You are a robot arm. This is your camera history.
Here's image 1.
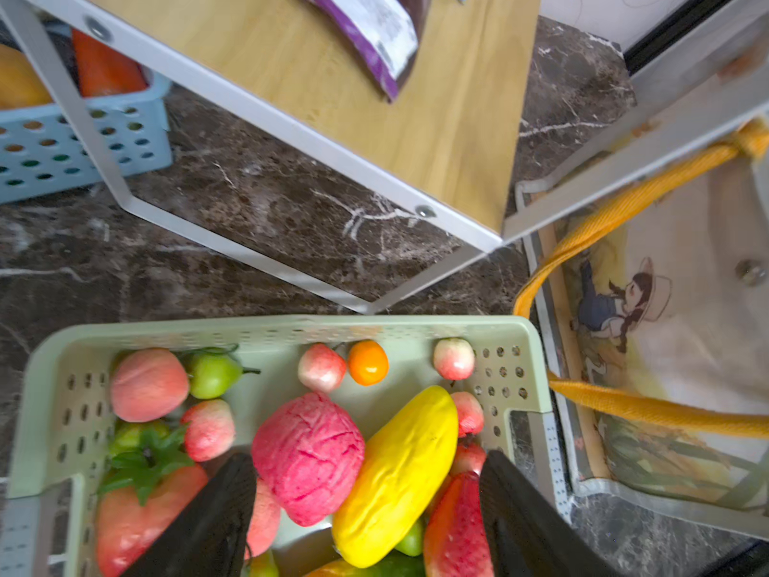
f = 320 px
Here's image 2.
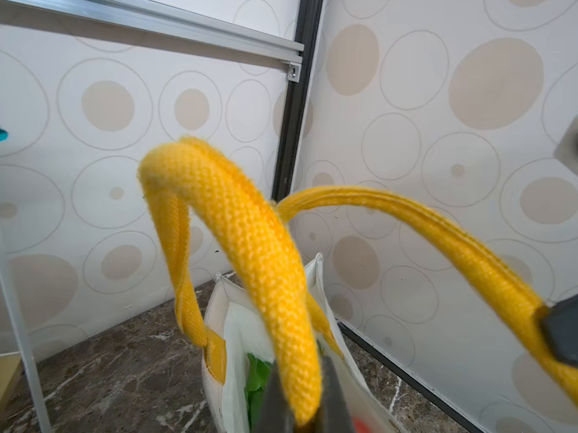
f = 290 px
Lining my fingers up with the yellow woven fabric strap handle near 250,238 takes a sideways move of 11 millimeters to the left.
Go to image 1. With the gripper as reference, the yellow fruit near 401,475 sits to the right.
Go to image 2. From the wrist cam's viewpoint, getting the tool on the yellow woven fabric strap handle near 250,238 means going up.
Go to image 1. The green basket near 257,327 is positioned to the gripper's left.
